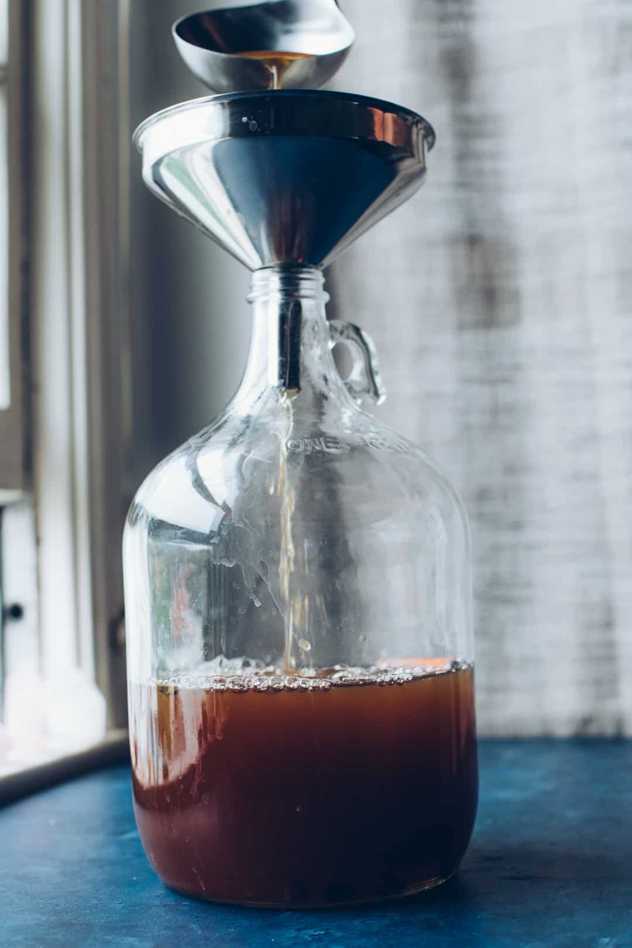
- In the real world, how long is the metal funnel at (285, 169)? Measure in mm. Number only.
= 130
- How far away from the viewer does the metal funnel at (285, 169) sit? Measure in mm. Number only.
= 738
